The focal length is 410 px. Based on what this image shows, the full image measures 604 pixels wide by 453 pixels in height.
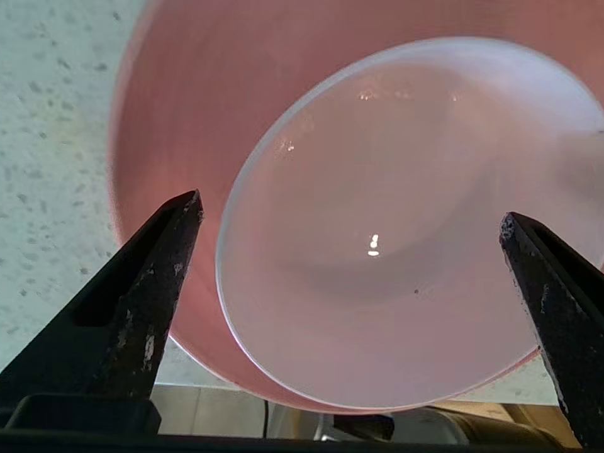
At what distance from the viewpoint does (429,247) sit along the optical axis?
165 mm

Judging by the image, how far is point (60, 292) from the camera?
16.6 cm

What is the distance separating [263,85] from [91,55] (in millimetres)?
54

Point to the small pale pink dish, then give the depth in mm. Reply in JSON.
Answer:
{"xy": [415, 221], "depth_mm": 162}

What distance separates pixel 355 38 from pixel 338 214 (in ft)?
0.204

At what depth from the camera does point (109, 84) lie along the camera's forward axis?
0.135 meters

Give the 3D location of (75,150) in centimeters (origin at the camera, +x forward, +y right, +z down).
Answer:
(14.3, -7.8, -2.6)

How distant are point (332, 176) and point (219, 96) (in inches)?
1.95

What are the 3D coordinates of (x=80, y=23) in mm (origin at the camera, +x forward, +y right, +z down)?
(127, -67, -62)

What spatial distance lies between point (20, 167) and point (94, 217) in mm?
29

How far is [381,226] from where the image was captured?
0.528 ft

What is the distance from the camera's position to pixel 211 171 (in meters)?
0.139

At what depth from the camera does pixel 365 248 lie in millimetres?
162

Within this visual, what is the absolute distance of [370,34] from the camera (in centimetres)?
14.1

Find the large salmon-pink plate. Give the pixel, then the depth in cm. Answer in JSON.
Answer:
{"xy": [175, 94], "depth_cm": 12.9}

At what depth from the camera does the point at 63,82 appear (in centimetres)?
13.3
